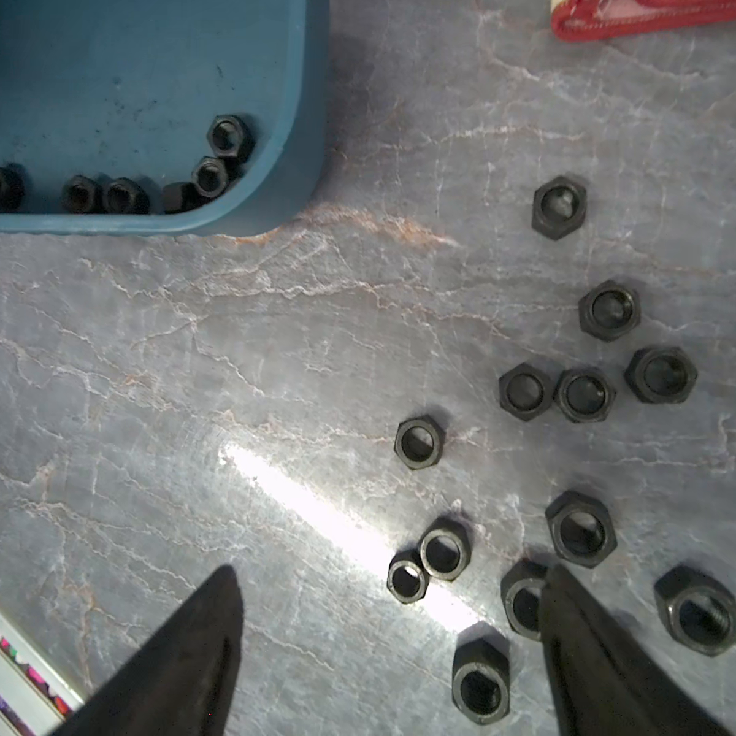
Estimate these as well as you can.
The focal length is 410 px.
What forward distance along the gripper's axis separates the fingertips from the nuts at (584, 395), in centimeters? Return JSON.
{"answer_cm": 8.6}
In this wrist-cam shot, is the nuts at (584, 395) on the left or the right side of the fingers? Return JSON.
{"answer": "right"}
